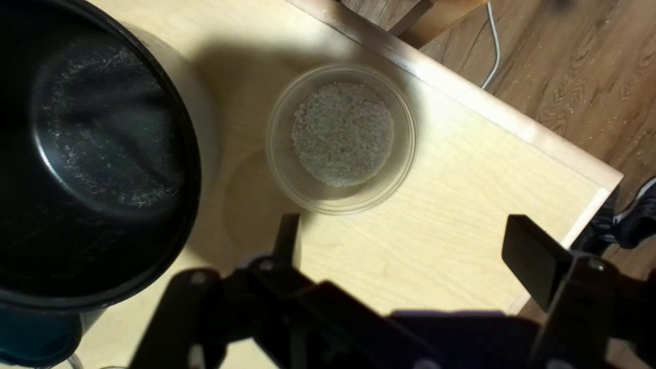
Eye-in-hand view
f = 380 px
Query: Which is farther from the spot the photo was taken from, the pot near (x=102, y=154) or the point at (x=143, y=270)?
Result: The pot near (x=102, y=154).
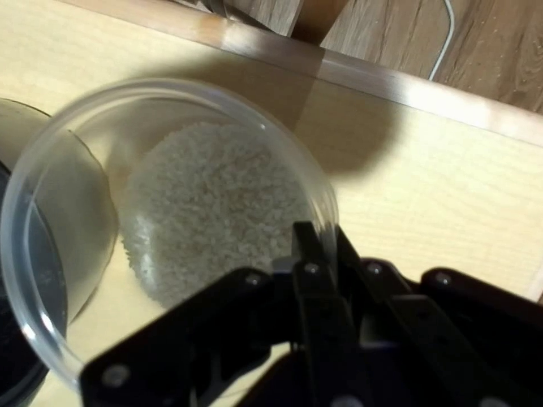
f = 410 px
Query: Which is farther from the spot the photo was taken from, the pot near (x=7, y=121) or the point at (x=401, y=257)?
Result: The point at (x=401, y=257).
